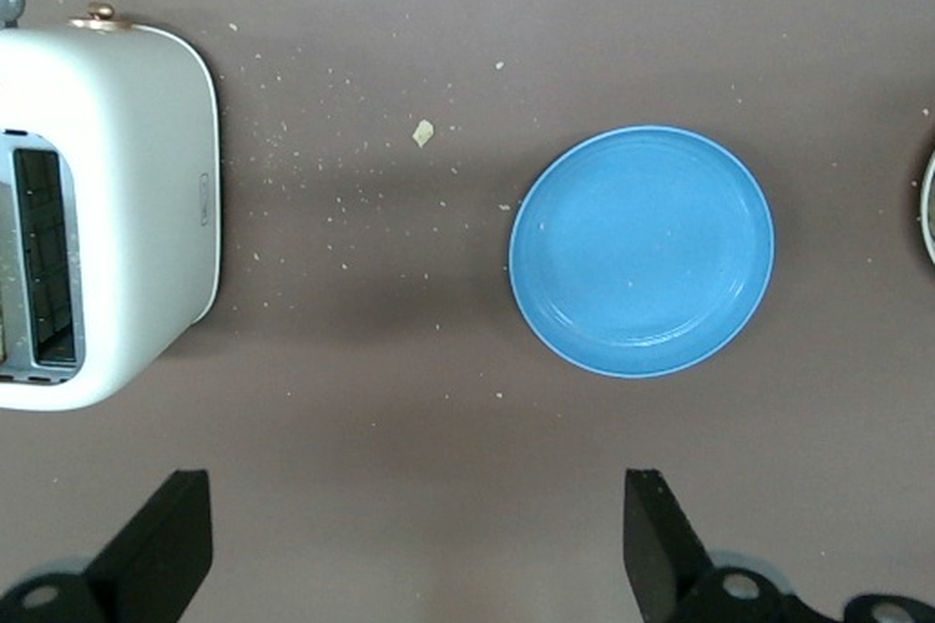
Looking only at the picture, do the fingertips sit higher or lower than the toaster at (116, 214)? Lower.
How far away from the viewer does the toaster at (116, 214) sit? Roughly 38.9 centimeters.
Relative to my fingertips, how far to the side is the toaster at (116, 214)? Left: 18.4 centimeters.
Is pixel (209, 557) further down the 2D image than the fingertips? Yes.
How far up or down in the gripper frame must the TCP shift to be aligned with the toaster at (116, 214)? Up: 4.5 centimeters.
